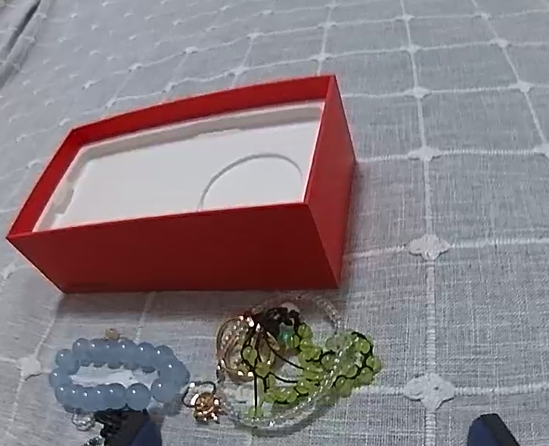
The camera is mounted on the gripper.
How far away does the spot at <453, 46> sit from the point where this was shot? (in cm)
34.0 cm from the camera.
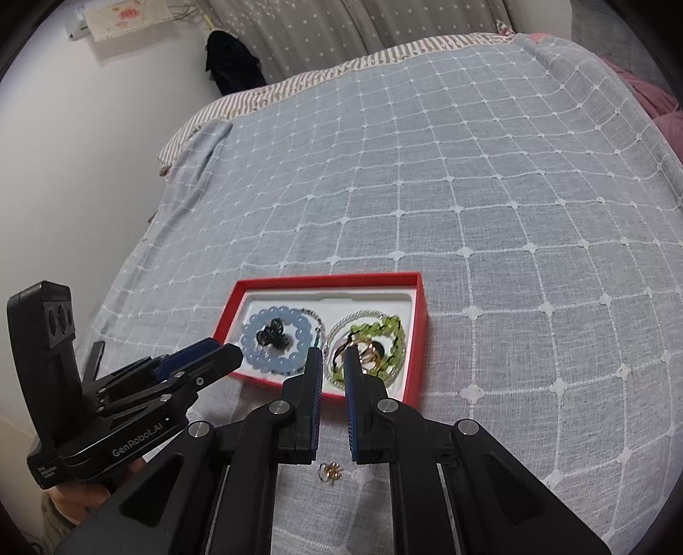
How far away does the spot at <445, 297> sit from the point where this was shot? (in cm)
22.4 cm from the camera.
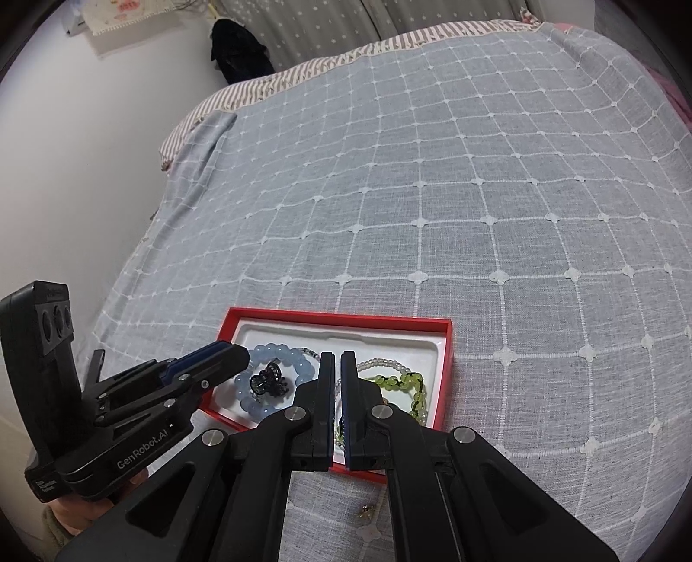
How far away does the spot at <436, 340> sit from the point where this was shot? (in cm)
14.8 cm from the camera.
